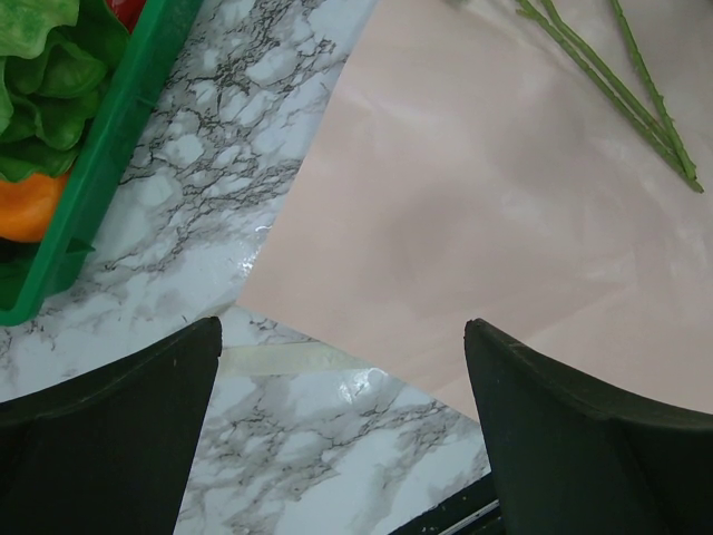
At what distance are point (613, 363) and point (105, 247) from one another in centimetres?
42.1

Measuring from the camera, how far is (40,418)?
67mm

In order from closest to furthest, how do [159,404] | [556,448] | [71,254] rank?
[556,448] → [159,404] → [71,254]

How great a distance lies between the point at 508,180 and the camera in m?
0.326

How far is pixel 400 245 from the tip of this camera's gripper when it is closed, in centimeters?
19.7

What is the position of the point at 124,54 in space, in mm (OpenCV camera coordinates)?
(-148, -137, 271)

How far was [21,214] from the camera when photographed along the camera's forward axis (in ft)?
0.971

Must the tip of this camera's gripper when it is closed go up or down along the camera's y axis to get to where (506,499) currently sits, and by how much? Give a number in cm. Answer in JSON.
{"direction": "down", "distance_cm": 3.9}

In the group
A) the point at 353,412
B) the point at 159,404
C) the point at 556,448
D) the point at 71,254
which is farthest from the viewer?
the point at 353,412

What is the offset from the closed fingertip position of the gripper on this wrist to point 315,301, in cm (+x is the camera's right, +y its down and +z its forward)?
(-2.9, 0.4, 20.1)

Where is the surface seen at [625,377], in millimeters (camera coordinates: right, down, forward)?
(212, 83, 344)

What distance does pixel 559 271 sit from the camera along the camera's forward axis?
33.4 centimetres

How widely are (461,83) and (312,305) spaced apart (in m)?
0.203

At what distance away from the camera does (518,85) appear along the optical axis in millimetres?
315

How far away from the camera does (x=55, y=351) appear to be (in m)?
0.373

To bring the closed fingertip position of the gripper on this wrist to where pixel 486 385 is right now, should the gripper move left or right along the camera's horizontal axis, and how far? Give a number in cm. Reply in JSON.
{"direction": "right", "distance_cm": 4.3}

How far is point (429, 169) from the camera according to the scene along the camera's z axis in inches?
12.95

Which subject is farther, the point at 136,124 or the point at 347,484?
the point at 347,484

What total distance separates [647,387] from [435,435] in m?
0.173

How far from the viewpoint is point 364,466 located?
1.218ft

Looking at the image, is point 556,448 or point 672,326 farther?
point 672,326

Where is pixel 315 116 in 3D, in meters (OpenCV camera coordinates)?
(-0.033, -0.118, 0.330)

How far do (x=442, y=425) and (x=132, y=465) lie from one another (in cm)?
30.6

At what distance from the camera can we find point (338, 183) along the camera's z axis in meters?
0.335

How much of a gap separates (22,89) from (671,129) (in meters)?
0.413

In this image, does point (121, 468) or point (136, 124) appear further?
point (136, 124)

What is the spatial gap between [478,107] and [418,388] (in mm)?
223
